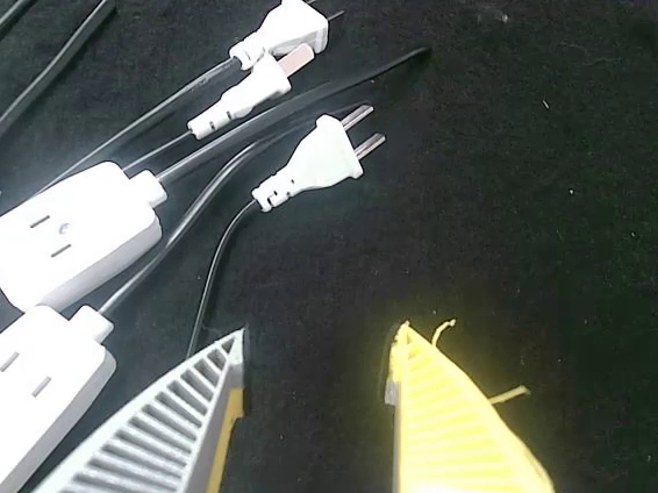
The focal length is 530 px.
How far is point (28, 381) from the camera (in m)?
0.151
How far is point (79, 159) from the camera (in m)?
0.192
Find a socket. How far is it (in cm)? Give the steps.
Location: (65, 231)
Edges: (49, 188), (105, 283)
Size in pixels = sqrt((105 - 49)^2 + (283 - 188)^2) = 110 px
Physical size: about 3.4 cm
Distance = focal length * physical size / size in pixels = 530 * 3.4 / 110 = 16.4 cm
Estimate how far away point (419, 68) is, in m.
0.224
